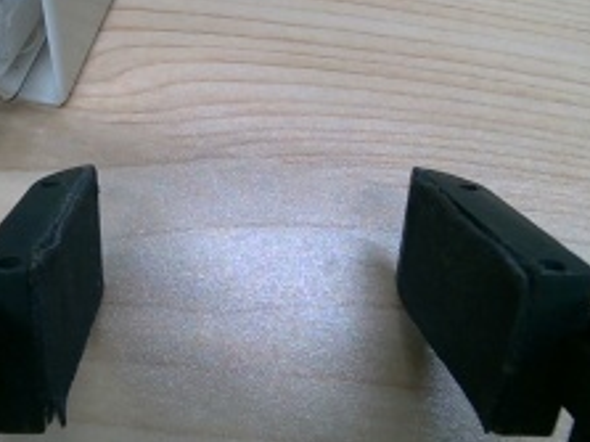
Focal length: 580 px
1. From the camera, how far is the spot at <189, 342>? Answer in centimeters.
10.1 cm
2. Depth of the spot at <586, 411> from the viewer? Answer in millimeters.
71 mm
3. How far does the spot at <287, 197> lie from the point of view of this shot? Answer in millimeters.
117 mm
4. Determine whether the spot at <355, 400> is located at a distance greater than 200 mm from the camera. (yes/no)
no
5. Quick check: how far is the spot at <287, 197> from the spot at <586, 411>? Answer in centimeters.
6.3 cm
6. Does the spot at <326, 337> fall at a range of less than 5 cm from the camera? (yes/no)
no
